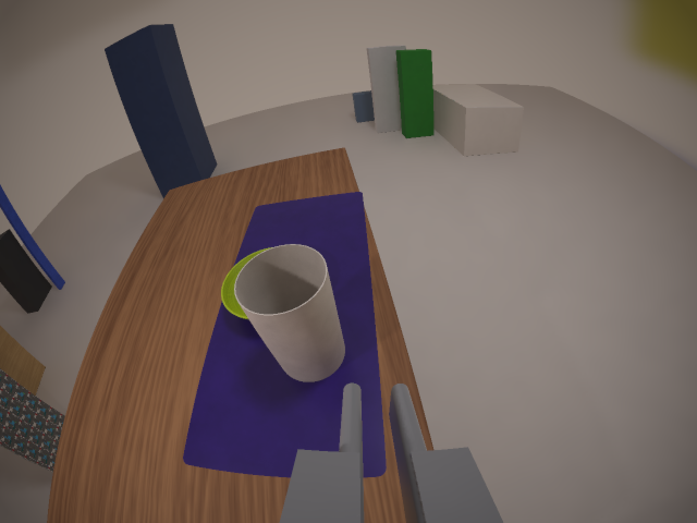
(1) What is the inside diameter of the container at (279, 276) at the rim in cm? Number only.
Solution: 9.8
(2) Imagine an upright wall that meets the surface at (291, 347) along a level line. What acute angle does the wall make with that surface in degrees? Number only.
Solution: 1
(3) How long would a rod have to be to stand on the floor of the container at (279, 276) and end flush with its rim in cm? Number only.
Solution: 14.9
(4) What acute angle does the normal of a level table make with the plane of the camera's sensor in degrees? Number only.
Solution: 43
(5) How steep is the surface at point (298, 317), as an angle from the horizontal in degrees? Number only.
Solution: 89
